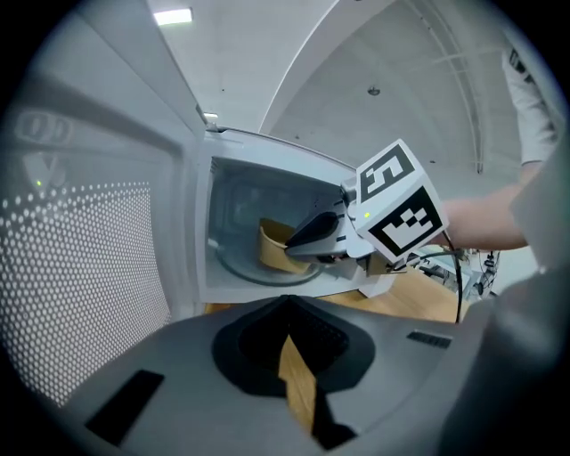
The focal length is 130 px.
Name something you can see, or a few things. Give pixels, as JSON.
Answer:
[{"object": "glass turntable", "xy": [236, 266]}]

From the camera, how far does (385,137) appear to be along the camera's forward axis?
120.79 inches

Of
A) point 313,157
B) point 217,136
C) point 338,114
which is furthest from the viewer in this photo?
point 338,114

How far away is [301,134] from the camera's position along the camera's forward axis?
426.0 centimetres

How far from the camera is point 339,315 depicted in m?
0.075

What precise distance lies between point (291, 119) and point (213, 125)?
466.8 cm

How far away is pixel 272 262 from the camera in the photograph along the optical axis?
216 mm

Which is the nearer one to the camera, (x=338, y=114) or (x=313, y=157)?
(x=313, y=157)

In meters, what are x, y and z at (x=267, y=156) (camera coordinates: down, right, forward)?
(-0.080, -0.019, 0.138)

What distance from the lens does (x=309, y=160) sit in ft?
0.505

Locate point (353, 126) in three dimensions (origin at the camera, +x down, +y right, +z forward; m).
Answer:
(-2.960, 1.977, 3.094)

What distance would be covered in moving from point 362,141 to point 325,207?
5.231 meters

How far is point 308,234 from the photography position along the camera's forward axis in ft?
0.659

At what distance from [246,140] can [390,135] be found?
16.264 ft

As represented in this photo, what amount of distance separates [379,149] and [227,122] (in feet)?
17.860

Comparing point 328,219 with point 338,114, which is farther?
point 338,114

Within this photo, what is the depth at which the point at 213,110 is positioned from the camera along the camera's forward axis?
3.266 metres

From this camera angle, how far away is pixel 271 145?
0.441ft
